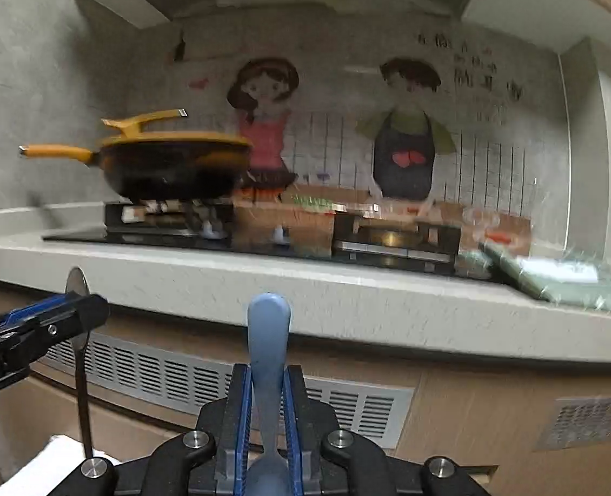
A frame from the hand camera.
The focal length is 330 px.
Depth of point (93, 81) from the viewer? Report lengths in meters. 0.721m.
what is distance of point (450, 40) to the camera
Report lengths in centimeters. 75.6cm.
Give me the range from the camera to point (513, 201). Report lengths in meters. 0.794m.
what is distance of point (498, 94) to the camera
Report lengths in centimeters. 75.8cm.
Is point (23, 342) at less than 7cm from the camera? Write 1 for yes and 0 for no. 0
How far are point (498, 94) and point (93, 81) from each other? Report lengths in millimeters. 1135mm.
